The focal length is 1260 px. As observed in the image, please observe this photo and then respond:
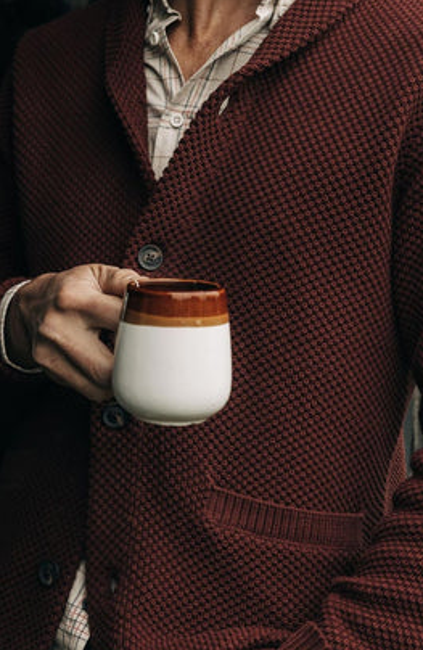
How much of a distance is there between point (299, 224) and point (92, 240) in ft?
0.80

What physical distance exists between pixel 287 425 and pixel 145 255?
8.7 inches

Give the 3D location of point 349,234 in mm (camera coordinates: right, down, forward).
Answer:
(137, -90, 1240)

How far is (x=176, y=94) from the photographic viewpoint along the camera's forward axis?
1.38 m

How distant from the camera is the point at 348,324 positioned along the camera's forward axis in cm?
125

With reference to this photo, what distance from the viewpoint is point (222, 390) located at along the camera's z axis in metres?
1.05

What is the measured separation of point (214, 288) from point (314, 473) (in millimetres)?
283

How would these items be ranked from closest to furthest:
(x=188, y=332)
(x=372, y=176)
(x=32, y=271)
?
(x=188, y=332) < (x=372, y=176) < (x=32, y=271)

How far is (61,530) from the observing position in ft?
4.33

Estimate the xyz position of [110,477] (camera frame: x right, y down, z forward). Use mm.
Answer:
(-102, 152, 1270)

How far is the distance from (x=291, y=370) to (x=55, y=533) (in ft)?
1.01

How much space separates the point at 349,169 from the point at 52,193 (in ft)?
1.19

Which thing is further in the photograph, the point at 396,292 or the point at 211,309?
the point at 396,292

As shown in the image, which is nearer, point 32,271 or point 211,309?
point 211,309

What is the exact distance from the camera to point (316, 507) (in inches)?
50.1

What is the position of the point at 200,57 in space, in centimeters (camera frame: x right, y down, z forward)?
(-1, -30, 140)

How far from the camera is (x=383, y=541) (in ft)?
3.95

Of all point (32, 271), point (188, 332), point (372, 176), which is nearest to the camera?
point (188, 332)

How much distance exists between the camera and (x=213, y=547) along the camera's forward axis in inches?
48.9

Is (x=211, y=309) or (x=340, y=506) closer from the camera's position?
(x=211, y=309)

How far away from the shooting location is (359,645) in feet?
3.85

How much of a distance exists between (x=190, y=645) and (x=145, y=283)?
0.37 meters

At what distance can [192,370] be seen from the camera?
1.04 m
